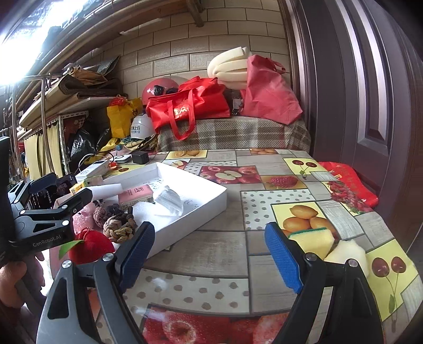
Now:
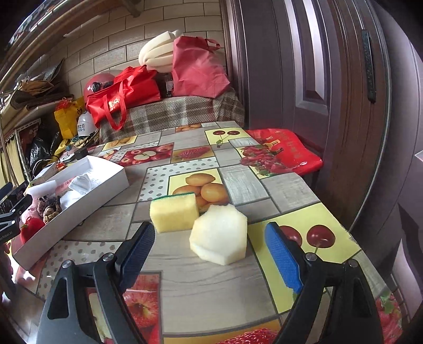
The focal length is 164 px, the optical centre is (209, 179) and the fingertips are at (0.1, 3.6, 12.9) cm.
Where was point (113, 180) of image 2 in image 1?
[216, 202]
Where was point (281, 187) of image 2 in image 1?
[369, 224]
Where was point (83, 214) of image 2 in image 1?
[177, 238]
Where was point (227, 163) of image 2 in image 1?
[321, 197]
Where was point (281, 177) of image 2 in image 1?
[368, 215]
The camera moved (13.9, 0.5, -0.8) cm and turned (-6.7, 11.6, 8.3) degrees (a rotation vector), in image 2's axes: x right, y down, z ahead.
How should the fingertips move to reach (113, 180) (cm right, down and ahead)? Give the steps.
Match in image 1: (216, 202)
Lens distortion: too large to triangulate
Depth by eye ≈ 26.8 cm
Right of the camera ≈ -17.9 cm
Down from the camera ≈ 0.2 cm
Offset = (right, down, depth) - fingertips = (-17.9, 0.2, 26.8) - (0.1, 3.6, 12.9) = (-18.0, -3.4, 13.9) cm
Between the fingers? no
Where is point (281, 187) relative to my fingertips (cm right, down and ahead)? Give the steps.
Match in image 1: (369, 224)
Lens distortion: too large to triangulate
Depth by eye ≈ 24.6 cm
Right of the camera ≈ 11.6 cm
Down from the camera ≈ 1.2 cm
Offset = (right, down, depth) - fingertips = (11.6, 1.2, 24.6) - (0.1, 3.6, 12.9) = (11.5, -2.4, 11.7) cm
Between the fingers? no
